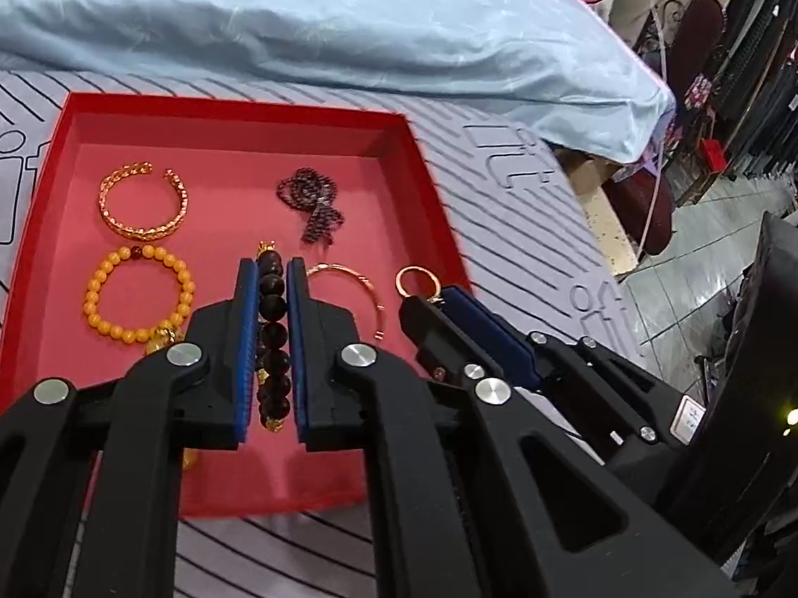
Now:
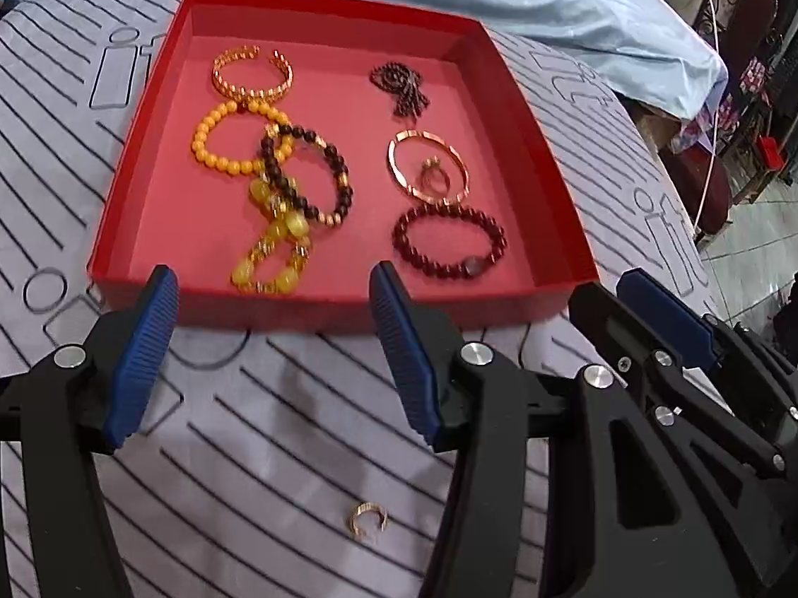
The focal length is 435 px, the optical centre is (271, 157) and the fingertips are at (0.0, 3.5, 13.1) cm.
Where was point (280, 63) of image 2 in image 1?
[174, 183]
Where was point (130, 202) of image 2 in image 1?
[19, 376]
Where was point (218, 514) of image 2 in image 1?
out of view
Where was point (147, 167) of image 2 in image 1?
[32, 335]
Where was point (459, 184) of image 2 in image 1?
[372, 323]
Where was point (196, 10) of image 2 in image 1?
[80, 119]
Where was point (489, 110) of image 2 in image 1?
[411, 225]
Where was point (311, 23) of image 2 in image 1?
[210, 130]
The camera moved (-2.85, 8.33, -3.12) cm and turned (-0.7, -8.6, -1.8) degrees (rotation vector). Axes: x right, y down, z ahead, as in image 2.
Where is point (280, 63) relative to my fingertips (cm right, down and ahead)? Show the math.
In image 1: (174, 183)
Lens distortion: small
Corrected for the turn = (174, 183) rotated by (0.7, 8.6, 1.8) degrees = (240, 175)
Disparity in y = 175 - 63 = 112 px
Pixels from centre = 175 - 157 = 18 px
Depth = (focal length * move down - pixels from centre * move ahead) / disparity = (435 * 8.33 - 18 * (-3.12)) / 112 = (3623.55 - (-56.16)) / 112 = 3679.71 / 112 = 32.9 cm
Right of the camera = (x - centre x) * depth / focal length = (280 - 271) * 32.9 / 435 = 0.7 cm
Down from the camera = (y - centre y) * depth / focal length = (63 - 157) * 32.9 / 435 = -7.1 cm
Offset = (right, down, depth) - fingertips = (0.7, -7.1, 32.9) - (0.0, 3.5, 13.1) = (0.7, -10.6, 19.8) cm
Would the fingertips close on that exact spot? no
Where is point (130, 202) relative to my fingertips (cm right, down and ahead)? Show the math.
In image 1: (19, 376)
Lens distortion: too large to triangulate
Depth by eye ~ 21.2 cm
Right of the camera ~ -7.2 cm
Down from the camera ~ 2.3 cm
Offset = (right, down, depth) - fingertips = (-7.2, 2.3, 21.2) - (0.0, 3.5, 13.1) = (-7.2, -1.2, 8.1) cm
Would the fingertips close on that exact spot? no
